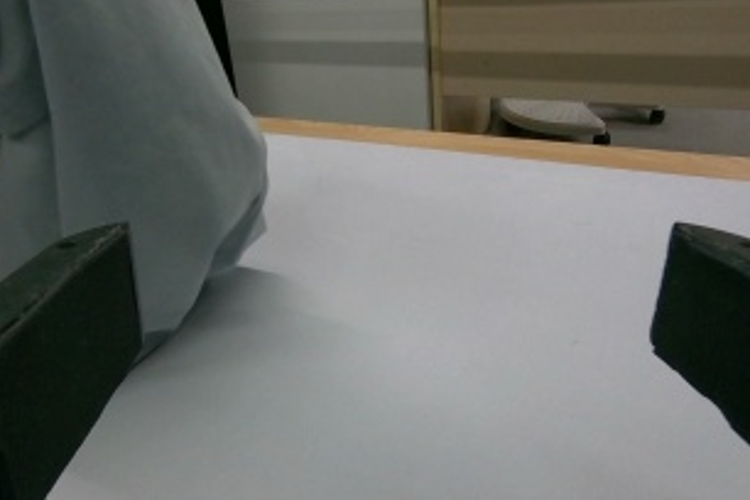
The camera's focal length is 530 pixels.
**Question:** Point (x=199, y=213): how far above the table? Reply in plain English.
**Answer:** Its height is 82 mm.

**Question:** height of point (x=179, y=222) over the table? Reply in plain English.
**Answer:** Its height is 82 mm.

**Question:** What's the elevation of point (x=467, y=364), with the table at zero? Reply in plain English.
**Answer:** It's 0 mm up.

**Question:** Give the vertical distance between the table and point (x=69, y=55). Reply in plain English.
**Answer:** It's 168 mm up.

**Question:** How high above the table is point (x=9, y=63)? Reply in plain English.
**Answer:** Its height is 167 mm.

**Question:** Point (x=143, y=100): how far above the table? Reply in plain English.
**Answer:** It's 144 mm up.

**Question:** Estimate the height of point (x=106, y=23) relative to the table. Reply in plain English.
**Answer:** It's 177 mm up.

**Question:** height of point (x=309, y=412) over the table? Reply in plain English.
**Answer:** Its height is 0 mm.

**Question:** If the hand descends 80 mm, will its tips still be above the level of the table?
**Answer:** Yes

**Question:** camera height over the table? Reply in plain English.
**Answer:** It's 198 mm up.

